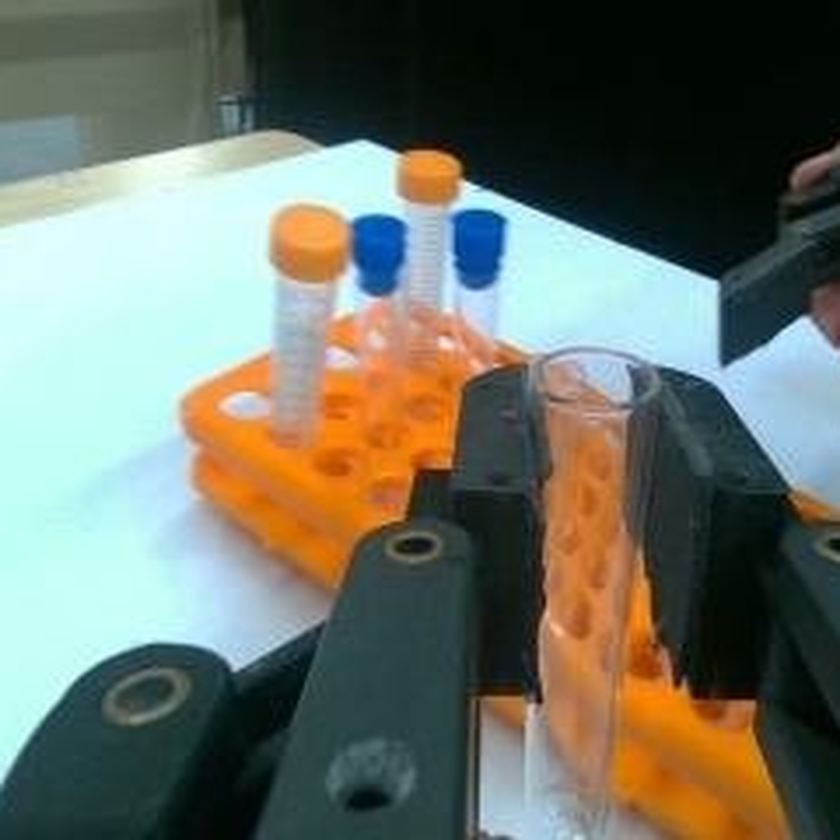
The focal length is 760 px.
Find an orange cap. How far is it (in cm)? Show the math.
Location: (309, 229)
Edge pixels: (271, 243), (348, 243)
Apparent span = 348 - 271 = 77 px
Physical span ≈ 1.9 cm
Depth = focal length × physical span / apparent span = 760 × 1.9 / 77 = 18.8 cm
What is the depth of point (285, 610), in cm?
25.5
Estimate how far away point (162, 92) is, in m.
1.67
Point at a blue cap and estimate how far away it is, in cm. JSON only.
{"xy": [477, 225], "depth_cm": 21.5}
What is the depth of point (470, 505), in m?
0.08
